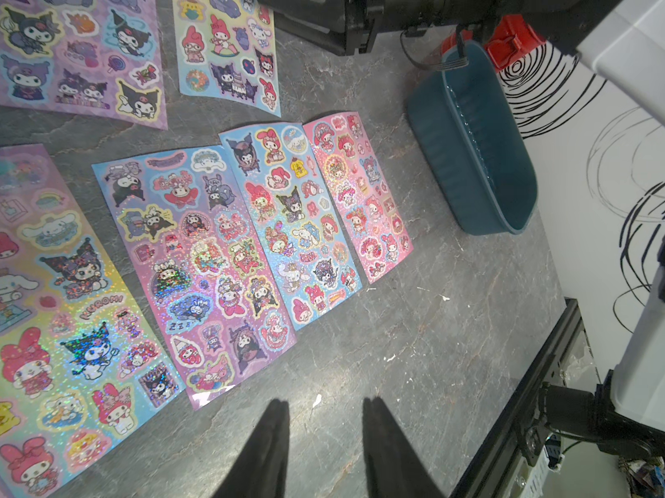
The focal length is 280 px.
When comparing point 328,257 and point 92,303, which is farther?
point 328,257

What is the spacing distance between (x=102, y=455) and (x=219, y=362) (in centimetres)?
7.6

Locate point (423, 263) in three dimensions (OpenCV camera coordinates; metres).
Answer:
(0.117, 0.018, 0.362)

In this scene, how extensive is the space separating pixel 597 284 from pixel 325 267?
696 mm

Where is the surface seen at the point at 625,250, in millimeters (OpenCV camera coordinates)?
(595, 3, 584)

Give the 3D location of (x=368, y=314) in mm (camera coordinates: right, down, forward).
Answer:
(37, 65, 295)

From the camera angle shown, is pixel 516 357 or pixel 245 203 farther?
pixel 516 357

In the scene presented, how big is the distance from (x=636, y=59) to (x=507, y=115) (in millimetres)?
247

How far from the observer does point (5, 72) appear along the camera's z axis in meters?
0.159

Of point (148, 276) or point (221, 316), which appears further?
point (221, 316)

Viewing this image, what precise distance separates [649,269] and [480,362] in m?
0.461

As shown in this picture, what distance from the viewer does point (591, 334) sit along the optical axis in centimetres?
66.5

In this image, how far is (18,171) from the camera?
154 millimetres

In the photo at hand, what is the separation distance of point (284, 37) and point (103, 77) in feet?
0.568

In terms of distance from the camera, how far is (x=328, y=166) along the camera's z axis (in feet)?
0.951

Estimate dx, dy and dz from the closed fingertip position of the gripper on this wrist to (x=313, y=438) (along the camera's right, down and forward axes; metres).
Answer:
(-0.014, 0.101, 0.142)

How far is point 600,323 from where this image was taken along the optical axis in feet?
2.120

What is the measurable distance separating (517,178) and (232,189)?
451 millimetres

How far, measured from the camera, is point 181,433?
0.183 m

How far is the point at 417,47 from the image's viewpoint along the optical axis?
0.432 metres

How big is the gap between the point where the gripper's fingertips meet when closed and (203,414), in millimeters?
143

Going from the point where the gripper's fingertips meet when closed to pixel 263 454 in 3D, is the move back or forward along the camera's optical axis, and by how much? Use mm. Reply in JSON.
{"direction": "back", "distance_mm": 28}

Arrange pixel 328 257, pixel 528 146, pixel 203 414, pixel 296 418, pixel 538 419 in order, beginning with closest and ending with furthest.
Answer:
pixel 203 414 → pixel 296 418 → pixel 328 257 → pixel 538 419 → pixel 528 146

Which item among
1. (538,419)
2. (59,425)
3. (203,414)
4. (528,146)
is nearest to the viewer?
(59,425)

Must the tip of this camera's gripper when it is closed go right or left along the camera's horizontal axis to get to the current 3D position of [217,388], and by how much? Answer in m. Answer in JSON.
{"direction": "left", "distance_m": 0.081}

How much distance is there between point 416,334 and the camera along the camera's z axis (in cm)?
33.3

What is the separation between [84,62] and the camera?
7.15 inches
